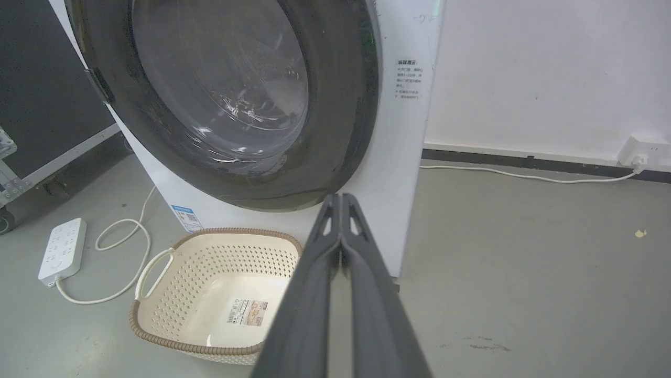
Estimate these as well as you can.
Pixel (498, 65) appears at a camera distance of 72.8 cm.
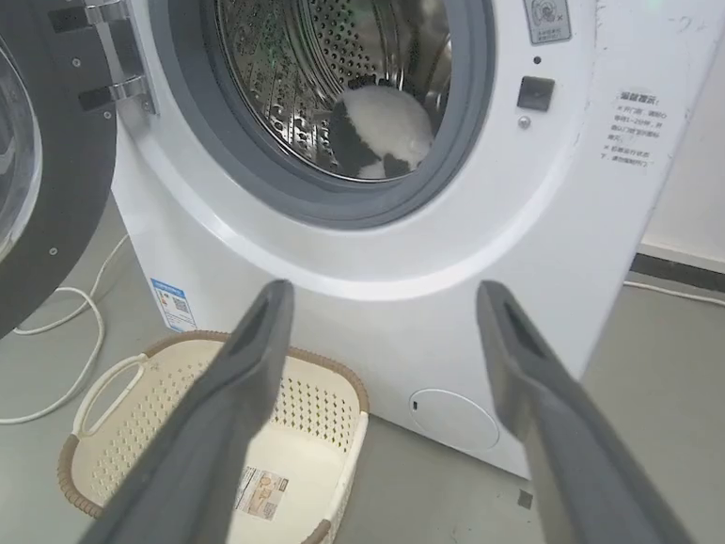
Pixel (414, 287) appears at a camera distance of 47.7 cm.
